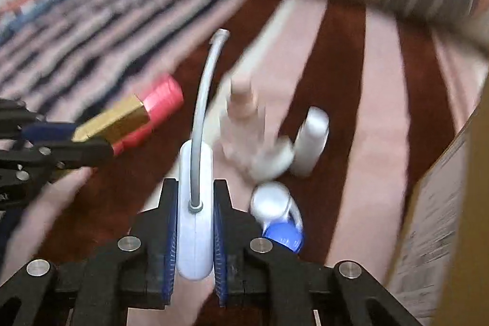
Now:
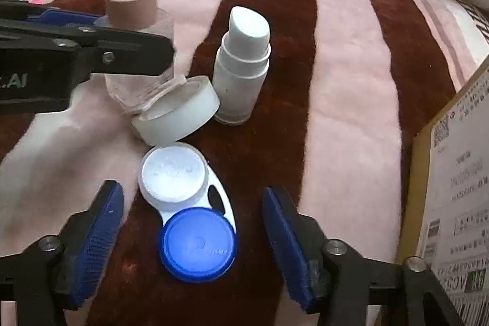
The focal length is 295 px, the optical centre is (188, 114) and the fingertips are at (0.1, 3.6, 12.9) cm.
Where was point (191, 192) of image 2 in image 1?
[279, 214]
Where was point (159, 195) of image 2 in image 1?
[262, 214]
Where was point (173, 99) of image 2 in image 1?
[268, 156]
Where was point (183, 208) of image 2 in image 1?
[274, 222]
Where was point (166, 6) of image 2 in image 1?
[260, 86]
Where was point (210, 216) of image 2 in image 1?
[289, 227]
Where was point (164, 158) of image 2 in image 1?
[265, 193]
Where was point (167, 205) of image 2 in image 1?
[266, 220]
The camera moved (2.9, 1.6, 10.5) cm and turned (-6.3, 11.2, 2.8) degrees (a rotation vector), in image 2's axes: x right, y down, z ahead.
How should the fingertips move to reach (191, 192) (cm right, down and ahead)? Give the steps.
In image 1: (279, 214)
Lens distortion: too large to triangulate
Estimated depth ≈ 11.8 cm
Right of the camera = (x − centre x) × depth ÷ focal length = (191 − 188) × 11.8 ÷ 295 = 0.1 cm
Down from the camera = (y − centre y) × depth ÷ focal length = (192 − 114) × 11.8 ÷ 295 = 3.1 cm
Offset = (right, down, depth) − fingertips = (0.1, 3.1, 11.8) − (0.1, 3.6, 12.9) = (0.0, -0.5, -1.1) cm
Between the fingers? yes
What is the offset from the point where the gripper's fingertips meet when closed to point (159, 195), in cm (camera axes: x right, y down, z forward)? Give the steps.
In image 1: (262, 214)
Lens distortion: too large to triangulate
Estimated depth ≈ 11.8 cm
Right of the camera ≈ -1.2 cm
Down from the camera ≈ 3.4 cm
Offset = (right, down, depth) − fingertips = (-1.2, 3.4, 11.8) − (0.1, 3.6, 12.9) = (-1.3, -0.2, -1.1) cm
Between the fingers? yes
